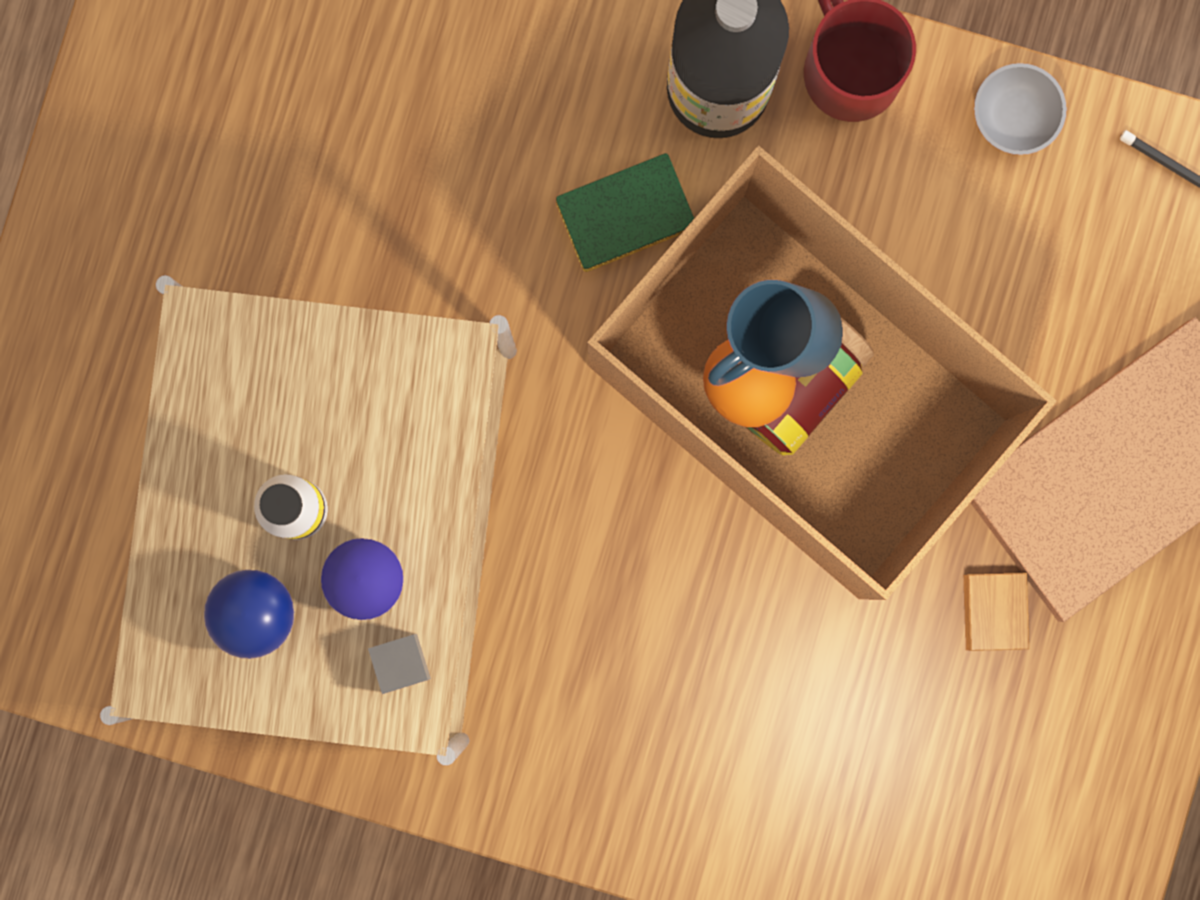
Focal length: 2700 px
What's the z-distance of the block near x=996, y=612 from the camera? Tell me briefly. Approximately 223 centimeters.
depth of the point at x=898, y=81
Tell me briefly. Around 229 centimeters.
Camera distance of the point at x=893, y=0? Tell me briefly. It's 310 centimeters away.
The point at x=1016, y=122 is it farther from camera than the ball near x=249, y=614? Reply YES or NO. YES
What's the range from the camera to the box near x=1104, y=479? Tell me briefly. Estimated at 224 centimeters.
